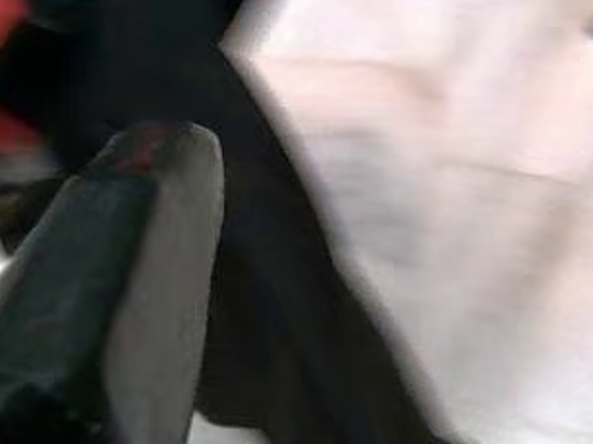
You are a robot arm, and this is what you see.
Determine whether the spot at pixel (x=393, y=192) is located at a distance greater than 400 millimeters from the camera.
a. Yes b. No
a
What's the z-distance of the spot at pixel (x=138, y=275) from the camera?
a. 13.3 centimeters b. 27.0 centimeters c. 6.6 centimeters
c
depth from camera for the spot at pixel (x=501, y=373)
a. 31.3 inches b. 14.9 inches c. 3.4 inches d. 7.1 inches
a
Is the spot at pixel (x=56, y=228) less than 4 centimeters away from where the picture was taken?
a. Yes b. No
b
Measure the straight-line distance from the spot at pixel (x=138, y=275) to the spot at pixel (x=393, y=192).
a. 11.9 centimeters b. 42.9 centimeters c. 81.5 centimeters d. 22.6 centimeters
c
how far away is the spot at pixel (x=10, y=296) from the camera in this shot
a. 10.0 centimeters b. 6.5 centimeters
b
